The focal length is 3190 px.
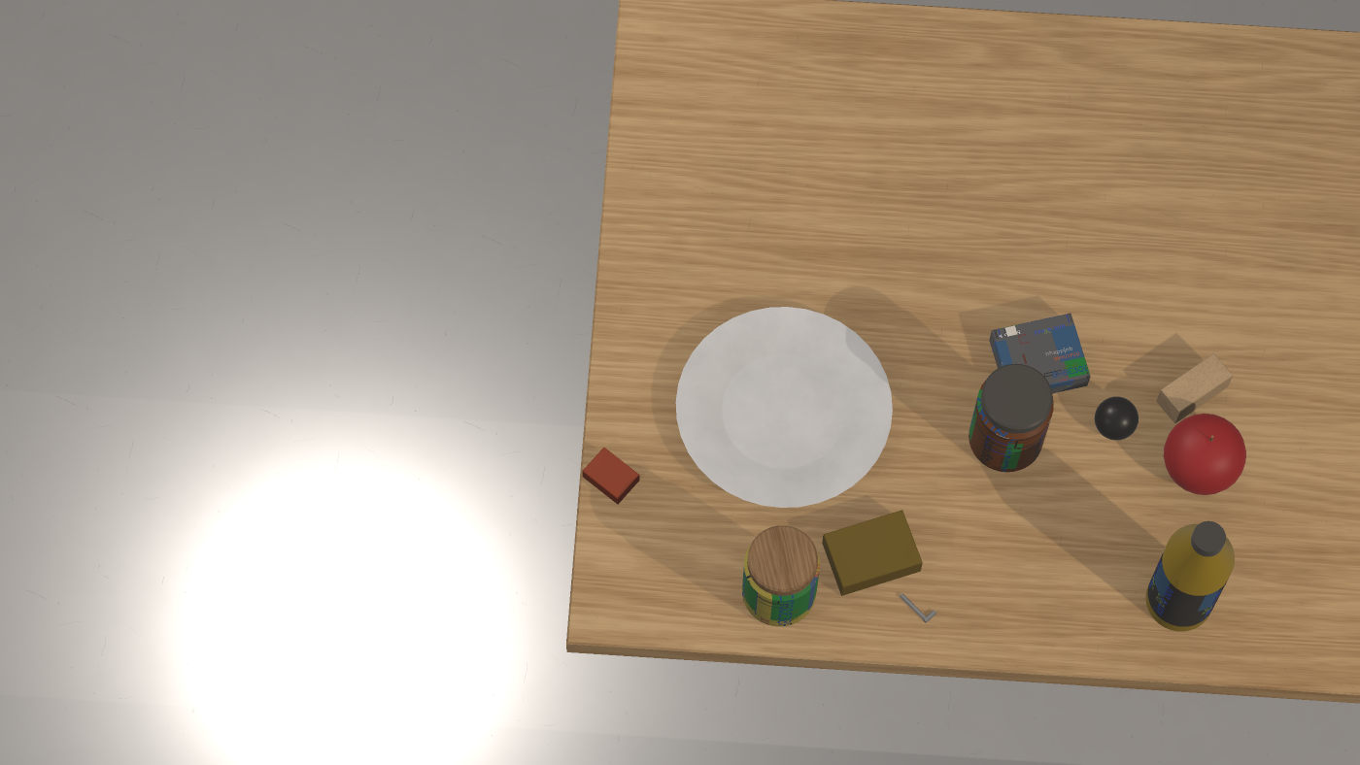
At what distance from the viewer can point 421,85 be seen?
413.1cm

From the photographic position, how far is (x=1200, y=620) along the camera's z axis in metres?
3.031

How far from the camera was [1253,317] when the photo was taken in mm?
3175

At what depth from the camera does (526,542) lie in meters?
3.895

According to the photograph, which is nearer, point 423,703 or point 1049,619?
point 1049,619

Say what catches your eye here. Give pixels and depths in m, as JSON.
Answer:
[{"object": "box", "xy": [1044, 350], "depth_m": 3.131}, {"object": "plate", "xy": [784, 407], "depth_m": 3.131}]

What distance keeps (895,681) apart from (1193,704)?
0.358m

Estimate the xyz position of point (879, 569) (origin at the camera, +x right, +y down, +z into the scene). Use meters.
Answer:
(0.190, 0.178, 3.044)

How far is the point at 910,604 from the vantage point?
305.5cm

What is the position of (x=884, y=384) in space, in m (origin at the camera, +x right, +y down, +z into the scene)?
(0.200, 0.002, 3.127)

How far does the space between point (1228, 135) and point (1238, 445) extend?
0.370 m

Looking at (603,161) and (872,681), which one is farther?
(603,161)

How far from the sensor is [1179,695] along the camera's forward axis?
3827 mm

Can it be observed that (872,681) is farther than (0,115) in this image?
No

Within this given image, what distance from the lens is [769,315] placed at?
3.155 metres

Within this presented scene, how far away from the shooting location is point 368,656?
3838 millimetres

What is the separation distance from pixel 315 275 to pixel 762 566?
1.231 m

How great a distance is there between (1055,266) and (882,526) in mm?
341
